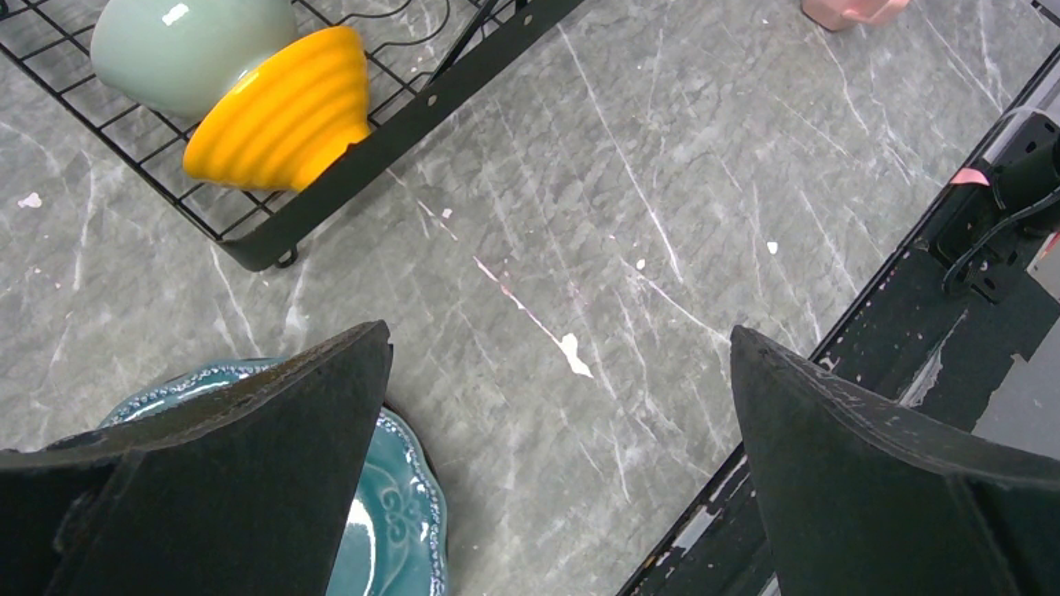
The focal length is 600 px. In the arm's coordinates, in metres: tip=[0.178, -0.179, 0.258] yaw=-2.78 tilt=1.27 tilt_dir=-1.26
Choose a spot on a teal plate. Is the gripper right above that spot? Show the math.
Teal plate: pixel (391, 558)
Spot straight below the gripper: (504, 438)
Offset right in the image ≈ -0.058 m
Offset up in the image ≈ -0.067 m
Image right, in the arm's axes = (cos(yaw), sin(yaw)) = (cos(-2.78), sin(-2.78)) = (-0.935, -0.354)
Image up, in the arm's axes = (-sin(yaw), cos(yaw)) = (0.354, -0.935)
Move = offset right · image right + offset up · image up = -0.058 · (-0.935, -0.354) + (-0.067) · (0.354, -0.935) = (0.031, 0.083) m
Target = tip + move = (0.178, -0.179) + (0.031, 0.083) = (0.209, -0.096) m
Length of the move = √(0.031² + 0.083²) = 0.089 m
Lined up (within 0.02 m)? 0.089 ≥ 0.02, so no
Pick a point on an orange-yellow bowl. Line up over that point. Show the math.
Orange-yellow bowl: pixel (285, 121)
Spot straight below the gripper: (504, 438)
Offset right in the image ≈ -0.131 m
Offset up in the image ≈ 0.148 m
Image right, in the arm's axes = (cos(yaw), sin(yaw)) = (cos(-2.78), sin(-2.78)) = (-0.935, -0.354)
Image up, in the arm's axes = (-sin(yaw), cos(yaw)) = (0.354, -0.935)
Move = offset right · image right + offset up · image up = -0.131 · (-0.935, -0.354) + 0.148 · (0.354, -0.935) = (0.175, -0.092) m
Target = tip + move = (0.178, -0.179) + (0.175, -0.092) = (0.353, -0.271) m
Length of the move = √(0.175² + (-0.092)²) = 0.198 m
Lined up before the move (within 0.02 m)? 0.198 ≥ 0.02, so no
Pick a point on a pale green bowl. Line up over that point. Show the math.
Pale green bowl: pixel (195, 18)
Spot straight below the gripper: (504, 438)
Offset right in the image ≈ -0.181 m
Offset up in the image ≈ 0.196 m
Image right, in the arm's axes = (cos(yaw), sin(yaw)) = (cos(-2.78), sin(-2.78)) = (-0.935, -0.354)
Image up, in the arm's axes = (-sin(yaw), cos(yaw)) = (0.354, -0.935)
Move = offset right · image right + offset up · image up = -0.181 · (-0.935, -0.354) + 0.196 · (0.354, -0.935) = (0.239, -0.119) m
Target = tip + move = (0.178, -0.179) + (0.239, -0.119) = (0.417, -0.298) m
Length of the move = √(0.239² + (-0.119)²) = 0.267 m
Lined up before the move (within 0.02 m)? 0.267 ≥ 0.02, so no
